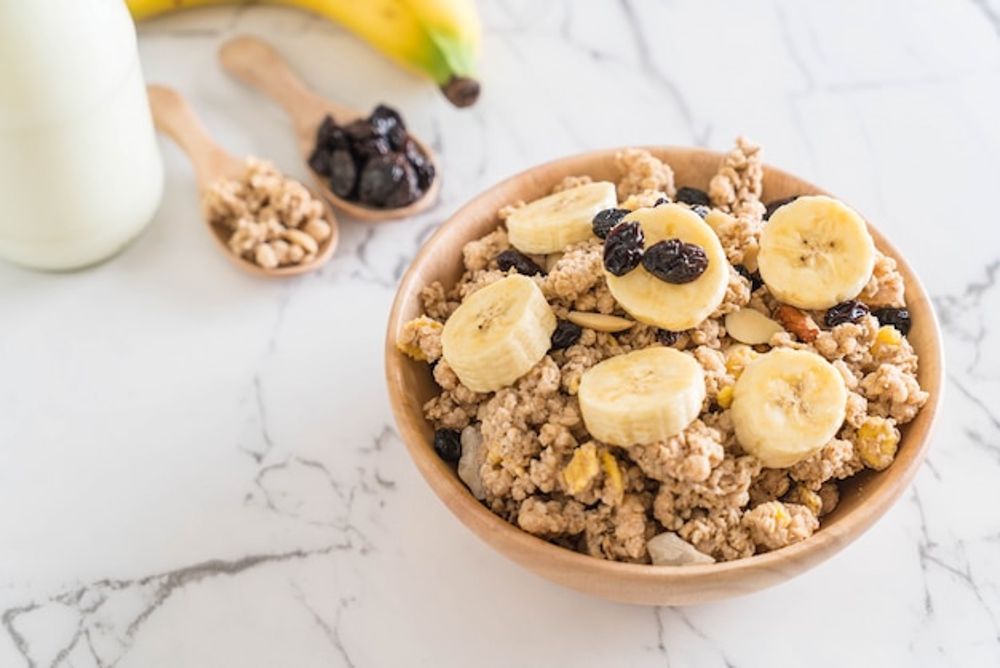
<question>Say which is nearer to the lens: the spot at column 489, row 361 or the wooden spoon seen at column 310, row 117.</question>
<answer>The spot at column 489, row 361.</answer>
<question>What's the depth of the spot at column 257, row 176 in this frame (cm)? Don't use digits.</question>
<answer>Fifty-eight centimetres.</answer>
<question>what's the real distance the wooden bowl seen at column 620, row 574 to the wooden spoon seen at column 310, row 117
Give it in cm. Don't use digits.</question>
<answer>Twenty-two centimetres.</answer>
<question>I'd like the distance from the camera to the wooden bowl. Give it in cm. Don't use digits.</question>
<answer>Forty-five centimetres.</answer>
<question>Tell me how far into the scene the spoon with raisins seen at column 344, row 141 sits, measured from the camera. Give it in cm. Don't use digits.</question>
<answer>Fifty-eight centimetres.</answer>
